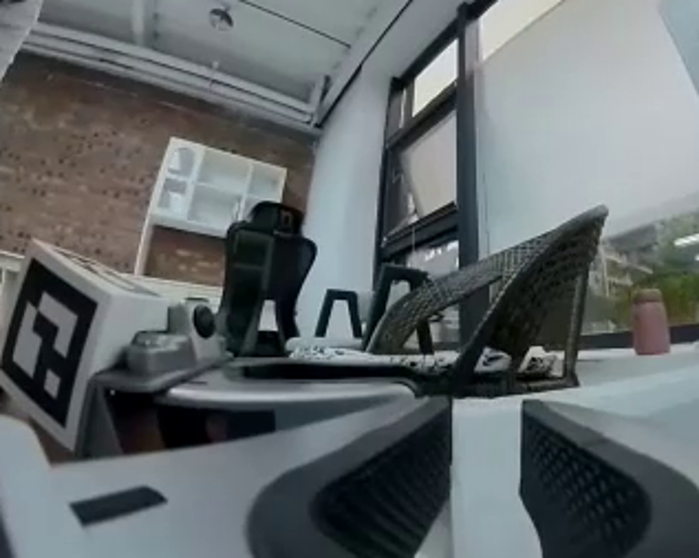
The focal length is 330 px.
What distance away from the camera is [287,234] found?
1.86 metres

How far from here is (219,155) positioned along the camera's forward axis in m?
2.87

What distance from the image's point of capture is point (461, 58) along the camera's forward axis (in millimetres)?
1640

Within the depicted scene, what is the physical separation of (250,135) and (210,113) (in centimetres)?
44.1

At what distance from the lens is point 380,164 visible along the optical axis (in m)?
2.45

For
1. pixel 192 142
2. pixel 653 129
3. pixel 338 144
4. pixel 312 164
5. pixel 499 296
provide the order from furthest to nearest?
pixel 312 164
pixel 192 142
pixel 338 144
pixel 653 129
pixel 499 296

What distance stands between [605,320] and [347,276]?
1.61 m

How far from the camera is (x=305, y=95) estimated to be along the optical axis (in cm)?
337.9

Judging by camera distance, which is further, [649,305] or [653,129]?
[653,129]

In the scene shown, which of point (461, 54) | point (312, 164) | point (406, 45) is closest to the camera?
point (461, 54)

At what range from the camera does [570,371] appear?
17.31 inches

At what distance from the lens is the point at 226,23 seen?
215.7 cm

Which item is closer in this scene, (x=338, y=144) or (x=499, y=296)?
(x=499, y=296)

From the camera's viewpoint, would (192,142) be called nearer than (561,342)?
No

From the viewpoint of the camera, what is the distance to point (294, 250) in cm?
191.1

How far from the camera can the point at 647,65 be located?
26.66 inches

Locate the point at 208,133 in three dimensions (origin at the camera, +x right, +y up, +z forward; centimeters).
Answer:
(-138.2, 128.8, 310.4)

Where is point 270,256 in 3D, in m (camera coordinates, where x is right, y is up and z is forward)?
(-0.409, 0.109, 1.820)

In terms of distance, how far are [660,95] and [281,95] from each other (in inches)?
118.73

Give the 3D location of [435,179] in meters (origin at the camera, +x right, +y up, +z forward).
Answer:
(0.499, 0.609, 1.951)

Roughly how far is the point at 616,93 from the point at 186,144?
3045mm

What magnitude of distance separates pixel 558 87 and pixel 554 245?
4.050 feet

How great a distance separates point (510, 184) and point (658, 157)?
657 mm
